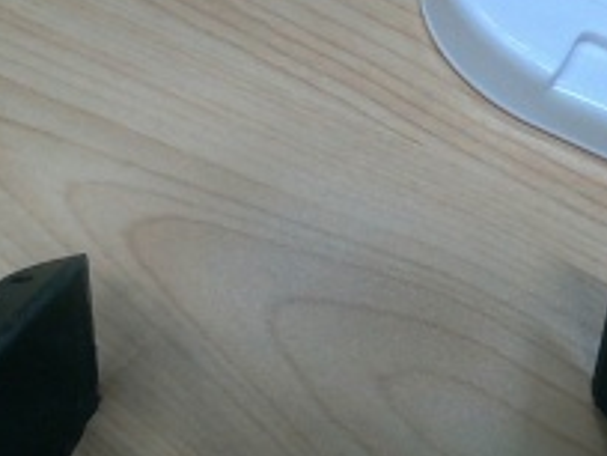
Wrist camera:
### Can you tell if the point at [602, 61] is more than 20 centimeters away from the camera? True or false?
false

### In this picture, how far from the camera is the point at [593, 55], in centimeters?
roughly 12.5 centimeters

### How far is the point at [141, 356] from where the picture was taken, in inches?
roughly 4.1 inches

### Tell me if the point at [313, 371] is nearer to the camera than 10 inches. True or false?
true

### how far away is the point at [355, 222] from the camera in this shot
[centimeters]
roughly 11.7 centimeters

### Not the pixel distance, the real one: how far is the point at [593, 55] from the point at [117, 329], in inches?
roughly 3.9 inches

